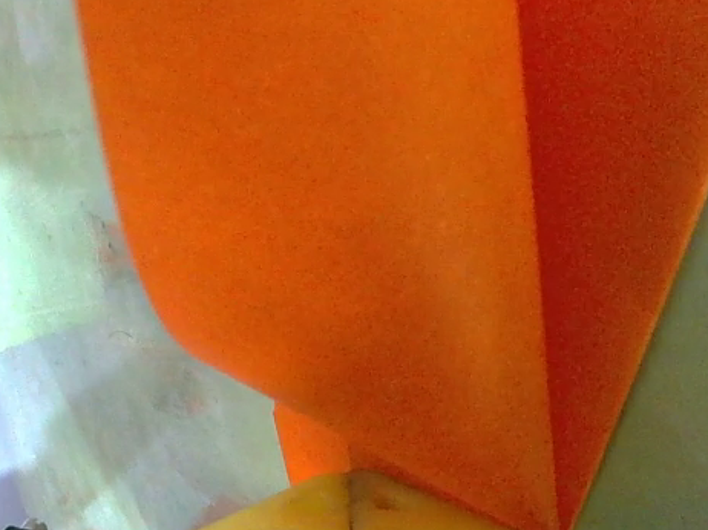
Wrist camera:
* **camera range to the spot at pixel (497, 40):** 6 cm.
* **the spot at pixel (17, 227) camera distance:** 25 cm.
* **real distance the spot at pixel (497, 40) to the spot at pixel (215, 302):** 7 cm.
